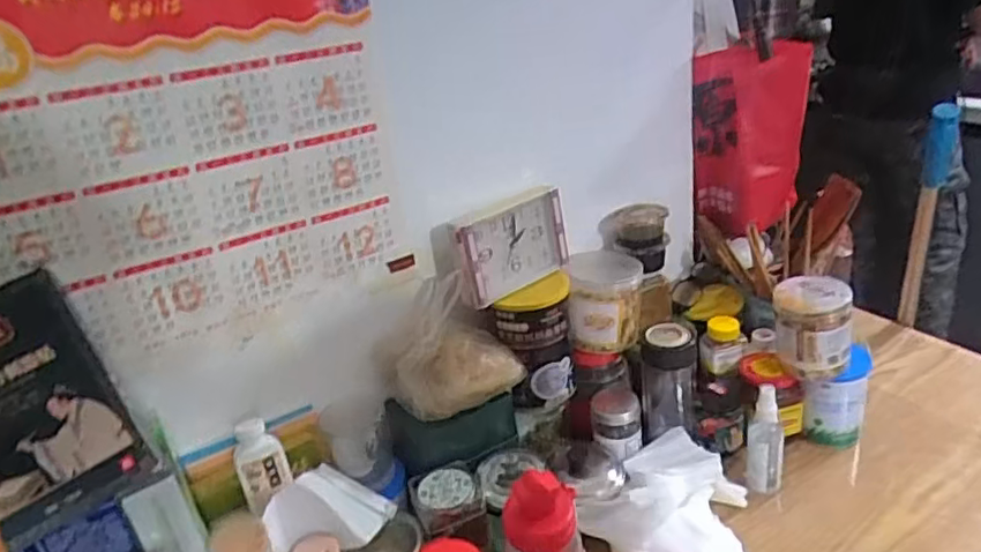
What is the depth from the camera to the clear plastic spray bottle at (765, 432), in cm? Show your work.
Edge pixels: (768, 384), (763, 494)
Actual size across the line of sight: about 13.0 cm
Size in pixels = sqrt((768 - 763)^2 + (494 - 384)^2) = 110 px
Focal length: about 690 px
Distance = focal length * actual size / size in pixels = 690 * 13.0 / 110 = 81.5 cm
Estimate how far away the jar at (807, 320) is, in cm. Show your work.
Edge pixels: (813, 275), (813, 379)
Actual size across the line of sight: about 12.7 cm
Size in pixels = 379 - 275 = 104 px
Distance = focal length * actual size / size in pixels = 690 * 12.7 / 104 = 84.3 cm
